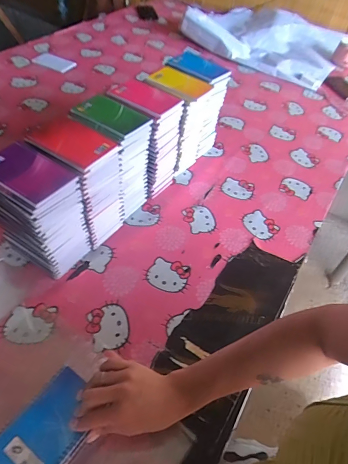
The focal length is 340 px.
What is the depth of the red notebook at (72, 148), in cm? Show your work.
Edge pixels: (43, 125), (118, 166)
Physical size ≈ 13.8 cm
Size in pixels = sqrt((118 - 43)^2 + (166 - 125)^2) = 85 px
Distance = focal length * physical size / size in pixels = 340 * 13.8 / 85 = 55.2 cm
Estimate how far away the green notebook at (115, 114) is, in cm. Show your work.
Edge pixels: (70, 111), (151, 122)
Physical size ≈ 15.0 cm
Size in pixels = sqrt((151 - 70)^2 + (122 - 111)^2) = 82 px
Distance = focal length * physical size / size in pixels = 340 * 15.0 / 82 = 62.2 cm
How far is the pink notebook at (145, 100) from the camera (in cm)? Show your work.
Edge pixels: (107, 93), (183, 102)
Physical size ≈ 15.3 cm
Size in pixels = sqrt((183 - 107)^2 + (102 - 93)^2) = 77 px
Distance = focal length * physical size / size in pixels = 340 * 15.3 / 77 = 67.6 cm
